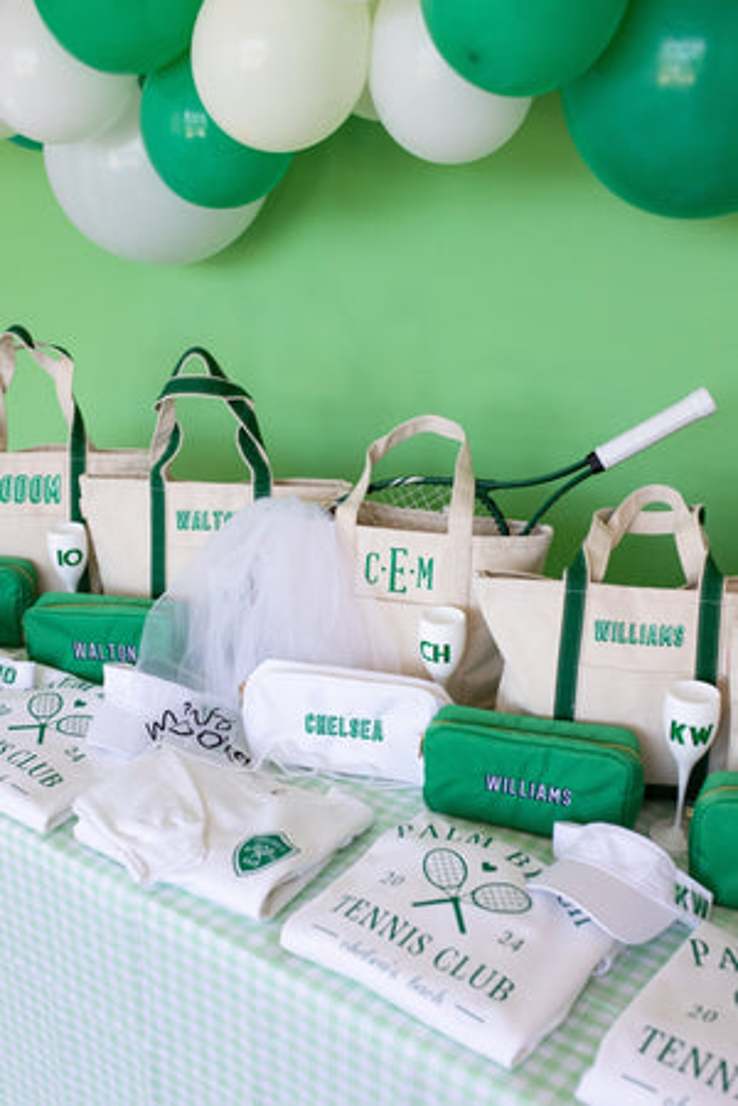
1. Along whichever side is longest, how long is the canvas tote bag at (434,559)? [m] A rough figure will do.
I'd put the canvas tote bag at (434,559) at 0.4 meters.
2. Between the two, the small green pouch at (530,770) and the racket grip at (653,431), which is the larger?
I'd go with the small green pouch.
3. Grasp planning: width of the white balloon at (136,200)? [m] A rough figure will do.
Just about 0.3 meters.
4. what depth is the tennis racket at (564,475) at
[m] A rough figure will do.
The camera is 1.9 meters from the tennis racket at (564,475).
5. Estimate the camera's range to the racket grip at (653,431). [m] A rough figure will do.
It's about 1.8 meters away.
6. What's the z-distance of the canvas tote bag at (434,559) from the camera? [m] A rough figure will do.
It's about 1.9 meters away.
